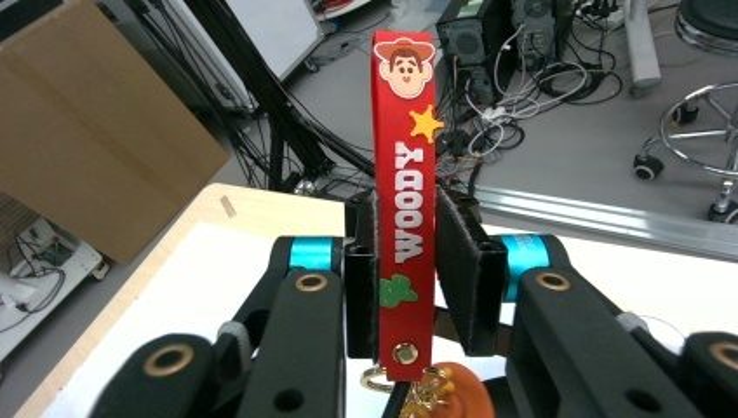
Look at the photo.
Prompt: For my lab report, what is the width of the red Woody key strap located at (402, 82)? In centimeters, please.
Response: 1.4

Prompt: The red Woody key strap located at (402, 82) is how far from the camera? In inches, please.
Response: 3.5

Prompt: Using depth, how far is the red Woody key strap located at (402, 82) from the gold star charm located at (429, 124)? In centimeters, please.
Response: 1.2

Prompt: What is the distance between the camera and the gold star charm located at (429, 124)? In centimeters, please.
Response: 9.2

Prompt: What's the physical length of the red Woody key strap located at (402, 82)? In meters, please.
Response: 0.093

